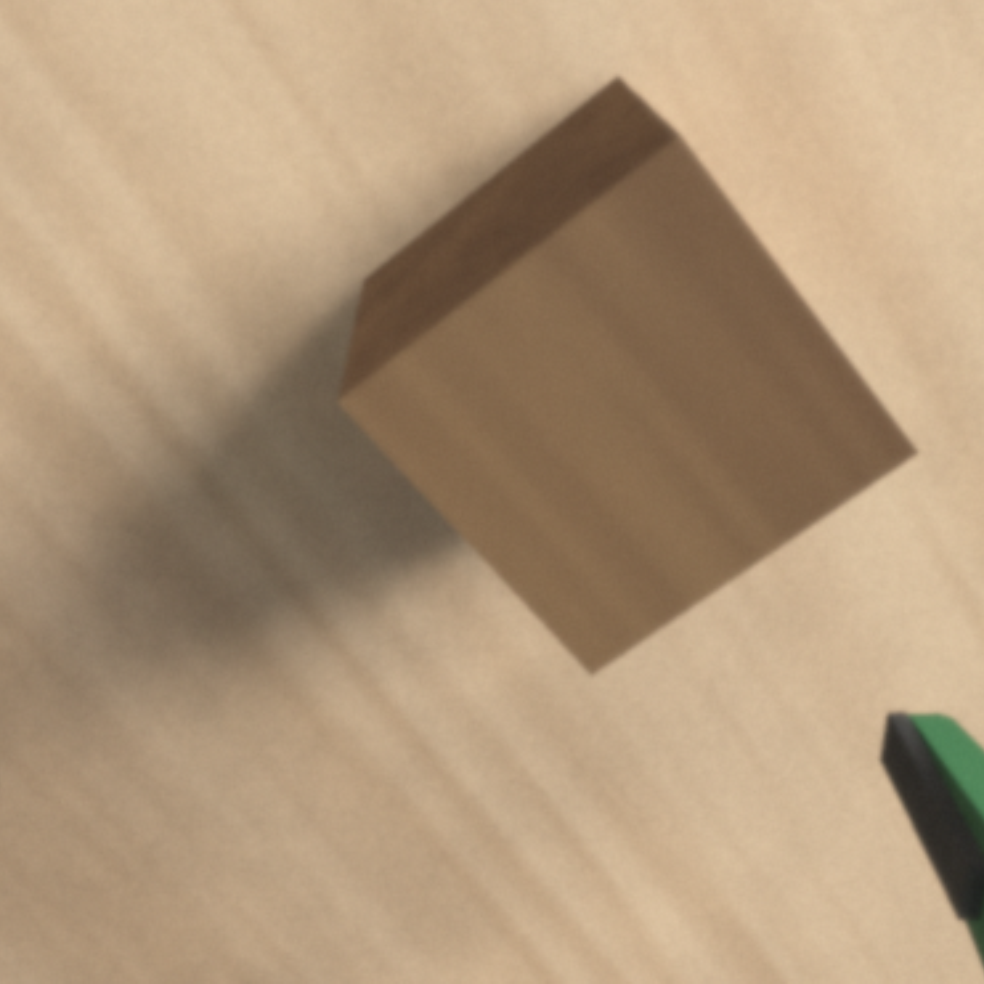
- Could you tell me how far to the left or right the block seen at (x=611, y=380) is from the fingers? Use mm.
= right 13
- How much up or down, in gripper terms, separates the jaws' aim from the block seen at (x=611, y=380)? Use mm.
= up 35
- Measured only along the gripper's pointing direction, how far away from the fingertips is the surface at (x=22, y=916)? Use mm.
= 26
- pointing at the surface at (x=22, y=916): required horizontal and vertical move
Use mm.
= left 50, down 47
